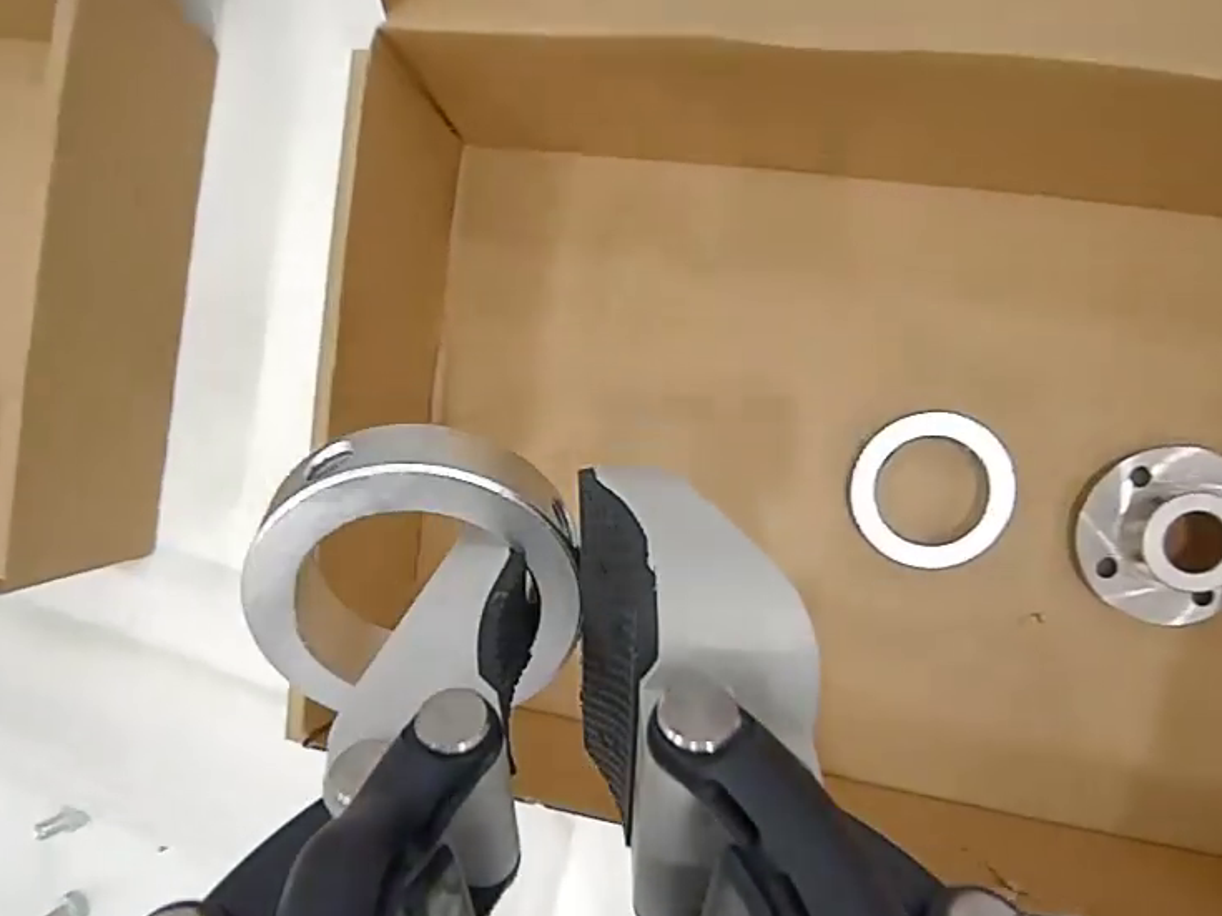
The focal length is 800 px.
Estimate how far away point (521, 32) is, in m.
0.219
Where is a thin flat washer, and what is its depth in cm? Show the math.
Location: (865, 489)
Opposite edges: (848, 490), (1016, 490)
Size in pixels = 1016 - 848 = 168 px
Real size ~ 5.3 cm
Depth = focal length * real size / size in pixels = 800 * 5.3 / 168 = 25.2 cm
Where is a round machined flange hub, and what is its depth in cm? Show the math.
Location: (1121, 544)
Opposite edges: (1165, 448), (1165, 627)
Size in pixels = 627 - 448 = 179 px
Real size ~ 5.7 cm
Depth = focal length * real size / size in pixels = 800 * 5.7 / 179 = 25.5 cm
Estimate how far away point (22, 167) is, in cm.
33.3
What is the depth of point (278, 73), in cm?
30.7
